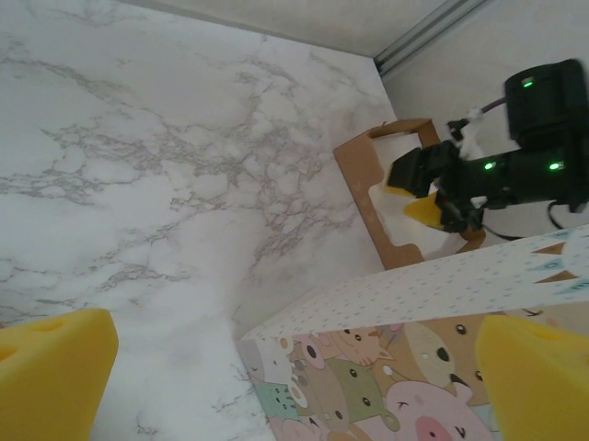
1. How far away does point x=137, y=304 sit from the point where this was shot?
~260 millimeters
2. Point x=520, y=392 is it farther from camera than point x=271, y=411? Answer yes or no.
No
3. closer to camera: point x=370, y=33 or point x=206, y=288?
Point x=206, y=288
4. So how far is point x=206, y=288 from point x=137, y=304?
~56 millimeters
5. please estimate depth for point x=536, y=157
~337 millimeters
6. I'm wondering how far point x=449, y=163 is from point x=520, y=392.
~350 millimeters
